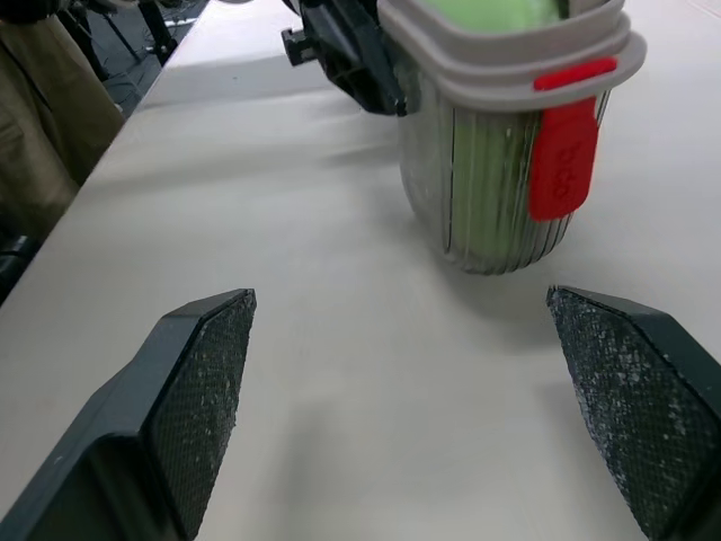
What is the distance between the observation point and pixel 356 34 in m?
0.163

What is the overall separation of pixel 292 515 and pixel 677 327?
0.353 ft

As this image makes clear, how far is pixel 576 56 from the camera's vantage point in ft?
0.373

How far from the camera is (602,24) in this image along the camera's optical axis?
113 millimetres

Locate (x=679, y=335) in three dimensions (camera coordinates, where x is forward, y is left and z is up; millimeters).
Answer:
(70, -51, -10)

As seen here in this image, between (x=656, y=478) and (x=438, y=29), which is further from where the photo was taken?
(x=438, y=29)

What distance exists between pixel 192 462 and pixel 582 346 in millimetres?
76

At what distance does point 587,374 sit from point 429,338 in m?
0.080

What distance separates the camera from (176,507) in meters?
0.064

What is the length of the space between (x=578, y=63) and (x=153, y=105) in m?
0.447

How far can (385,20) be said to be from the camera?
0.145 m

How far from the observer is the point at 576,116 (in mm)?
120

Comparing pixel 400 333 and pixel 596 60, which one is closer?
pixel 596 60

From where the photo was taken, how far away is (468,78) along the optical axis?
0.116m

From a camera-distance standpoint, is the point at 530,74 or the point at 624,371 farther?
the point at 530,74

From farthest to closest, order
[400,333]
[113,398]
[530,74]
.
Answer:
[400,333] → [530,74] → [113,398]

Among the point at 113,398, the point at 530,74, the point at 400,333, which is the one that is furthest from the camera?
the point at 400,333

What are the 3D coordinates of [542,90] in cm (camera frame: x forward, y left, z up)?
(11.2, -4.6, 4.6)

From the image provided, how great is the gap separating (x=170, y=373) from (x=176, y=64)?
1.865 ft

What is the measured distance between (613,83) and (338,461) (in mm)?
132

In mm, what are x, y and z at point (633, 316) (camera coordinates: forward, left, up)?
(75, -46, -8)

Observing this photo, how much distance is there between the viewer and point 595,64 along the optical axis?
0.113 meters

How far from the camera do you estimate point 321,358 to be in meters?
0.167
